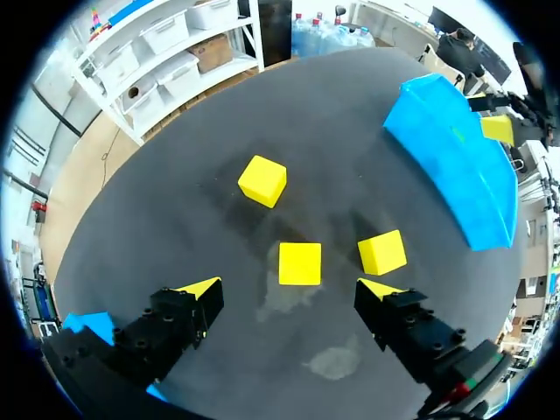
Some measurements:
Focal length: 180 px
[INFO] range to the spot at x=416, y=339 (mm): 44
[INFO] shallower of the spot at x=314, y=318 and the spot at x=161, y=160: spot at x=314, y=318
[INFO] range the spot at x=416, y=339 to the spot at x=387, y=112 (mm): 271
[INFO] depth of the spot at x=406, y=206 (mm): 172
